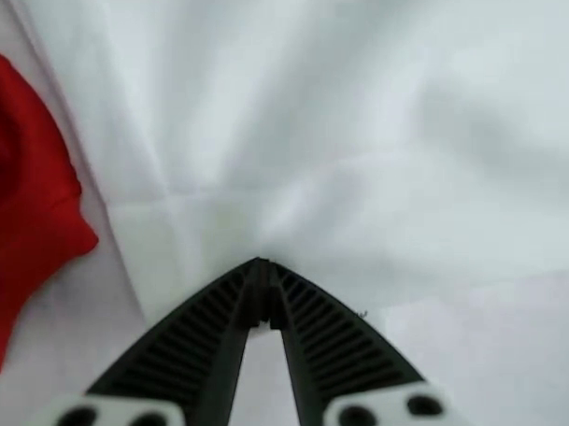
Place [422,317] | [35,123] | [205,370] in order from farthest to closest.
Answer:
[422,317] → [35,123] → [205,370]

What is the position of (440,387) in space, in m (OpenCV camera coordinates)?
(0.050, 0.056, 0.136)

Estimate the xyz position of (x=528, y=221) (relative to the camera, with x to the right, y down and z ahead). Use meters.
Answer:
(0.069, 0.003, 0.119)

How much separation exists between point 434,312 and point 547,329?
0.04m

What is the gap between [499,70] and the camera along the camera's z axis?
10.8cm

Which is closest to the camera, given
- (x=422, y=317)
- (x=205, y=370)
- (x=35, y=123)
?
(x=205, y=370)

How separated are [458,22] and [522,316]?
87 mm

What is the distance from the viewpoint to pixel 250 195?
0.398ft

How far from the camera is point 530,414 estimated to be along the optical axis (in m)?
0.14

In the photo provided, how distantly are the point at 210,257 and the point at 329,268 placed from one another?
1.41 inches

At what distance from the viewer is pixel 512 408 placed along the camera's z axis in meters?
0.14

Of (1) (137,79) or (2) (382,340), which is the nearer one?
(2) (382,340)

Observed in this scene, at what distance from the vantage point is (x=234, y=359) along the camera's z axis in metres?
0.10

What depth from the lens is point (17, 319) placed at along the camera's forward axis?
135 millimetres

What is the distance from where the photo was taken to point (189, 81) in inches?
4.45

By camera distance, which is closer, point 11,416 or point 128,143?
point 128,143

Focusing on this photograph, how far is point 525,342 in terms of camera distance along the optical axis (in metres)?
0.13

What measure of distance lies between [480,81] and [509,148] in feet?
0.07

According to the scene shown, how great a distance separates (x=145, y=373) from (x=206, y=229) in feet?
0.16

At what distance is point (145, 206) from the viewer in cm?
12.3

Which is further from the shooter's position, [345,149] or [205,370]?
[345,149]

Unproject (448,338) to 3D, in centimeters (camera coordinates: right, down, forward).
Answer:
(5.1, 3.9, 13.1)

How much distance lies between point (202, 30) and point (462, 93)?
70 millimetres
